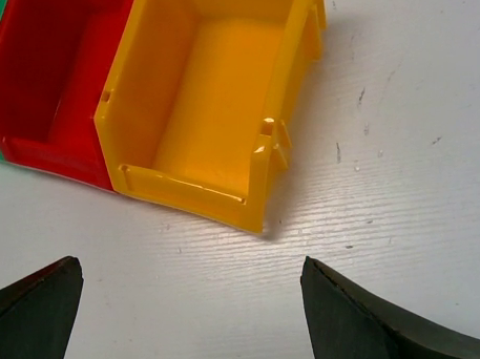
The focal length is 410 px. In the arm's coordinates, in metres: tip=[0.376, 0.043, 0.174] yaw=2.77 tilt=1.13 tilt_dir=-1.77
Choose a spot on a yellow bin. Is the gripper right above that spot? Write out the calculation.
Yellow bin: pixel (221, 43)
Going straight down, the gripper lands at: (276, 289)
Error right in the picture ≈ -0.037 m
Error up in the picture ≈ 0.200 m
Picture right, in the arm's axes = (cos(yaw), sin(yaw)) = (cos(2.77), sin(2.77)) = (-0.932, 0.363)
Picture up, in the arm's axes = (-sin(yaw), cos(yaw)) = (-0.363, -0.932)
Move = error right × picture right + error up × picture up = -0.037 × (-0.932, 0.363) + 0.200 × (-0.363, -0.932) = (-0.038, -0.200) m
New position = tip + move = (0.376, 0.043) + (-0.038, -0.200) = (0.338, -0.157) m
Distance to move = √((-0.038)² + (-0.200)²) = 0.204 m
Lined up (within 0.02 m)? 0.204 ≥ 0.02, so no
